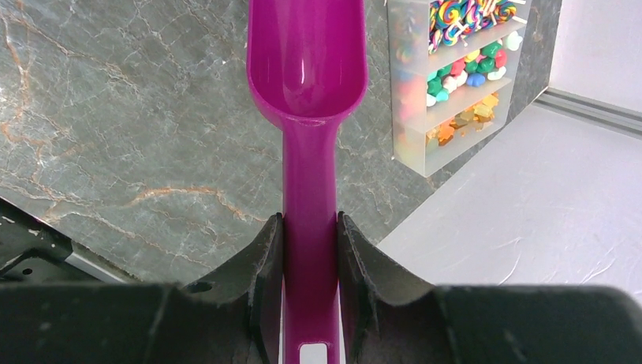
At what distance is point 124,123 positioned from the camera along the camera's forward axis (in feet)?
0.871

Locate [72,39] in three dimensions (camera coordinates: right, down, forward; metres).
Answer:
(-0.166, -0.095, 0.223)

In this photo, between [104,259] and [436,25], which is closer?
[104,259]

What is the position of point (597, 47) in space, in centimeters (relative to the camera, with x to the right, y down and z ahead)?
(45.8, -22.2, 56.7)

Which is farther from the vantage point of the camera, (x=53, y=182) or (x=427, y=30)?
(x=427, y=30)

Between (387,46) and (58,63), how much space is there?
0.304 m

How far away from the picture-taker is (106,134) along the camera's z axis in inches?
10.31

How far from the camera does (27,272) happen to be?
0.890 feet

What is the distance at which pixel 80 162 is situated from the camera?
26.1cm

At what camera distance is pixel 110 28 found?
232 mm

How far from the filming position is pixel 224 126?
1.035 ft

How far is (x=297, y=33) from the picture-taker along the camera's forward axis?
0.609 feet

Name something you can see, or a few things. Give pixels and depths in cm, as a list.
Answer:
- scoop [307, 63]: 18.4 cm

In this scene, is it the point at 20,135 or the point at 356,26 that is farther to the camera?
the point at 20,135

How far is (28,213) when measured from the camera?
0.844ft

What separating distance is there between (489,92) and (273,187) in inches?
12.16

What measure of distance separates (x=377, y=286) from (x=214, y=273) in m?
0.040

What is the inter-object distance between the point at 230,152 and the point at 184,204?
0.222 feet
